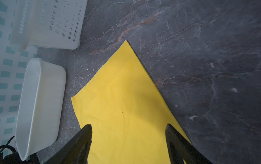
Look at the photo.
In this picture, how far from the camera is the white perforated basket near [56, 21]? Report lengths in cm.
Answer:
about 19.4 centimeters
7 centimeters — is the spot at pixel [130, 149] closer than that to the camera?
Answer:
nope
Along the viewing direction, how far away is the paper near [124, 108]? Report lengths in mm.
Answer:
about 157 millimeters
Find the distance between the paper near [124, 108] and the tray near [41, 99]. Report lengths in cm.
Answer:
about 21.7 centimeters
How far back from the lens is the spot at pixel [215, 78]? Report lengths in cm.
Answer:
about 10.0 centimeters
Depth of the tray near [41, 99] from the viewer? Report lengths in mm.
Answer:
about 224 millimeters
